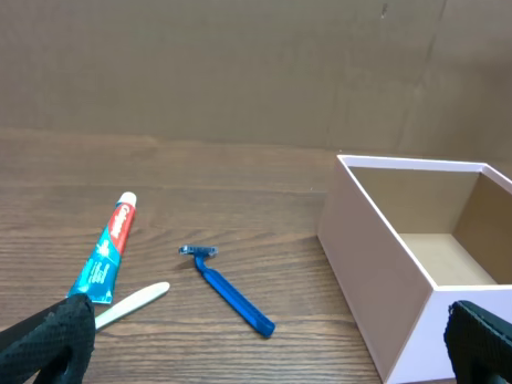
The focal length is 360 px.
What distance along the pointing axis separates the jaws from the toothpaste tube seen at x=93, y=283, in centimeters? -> 15.7 centimeters.
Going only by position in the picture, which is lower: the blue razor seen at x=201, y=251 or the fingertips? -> The fingertips.
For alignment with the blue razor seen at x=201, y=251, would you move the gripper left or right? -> Left.
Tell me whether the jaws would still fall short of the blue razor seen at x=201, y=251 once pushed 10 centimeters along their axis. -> Yes.
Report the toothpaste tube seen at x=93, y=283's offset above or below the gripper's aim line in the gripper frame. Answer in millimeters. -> 130 millimeters down.
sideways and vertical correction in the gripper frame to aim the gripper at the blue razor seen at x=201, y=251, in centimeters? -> 7.0 centimeters left, then 14.0 centimeters down.
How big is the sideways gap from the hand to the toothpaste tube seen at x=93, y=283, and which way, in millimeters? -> 148 millimeters left.
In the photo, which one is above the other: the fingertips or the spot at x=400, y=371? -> The fingertips.
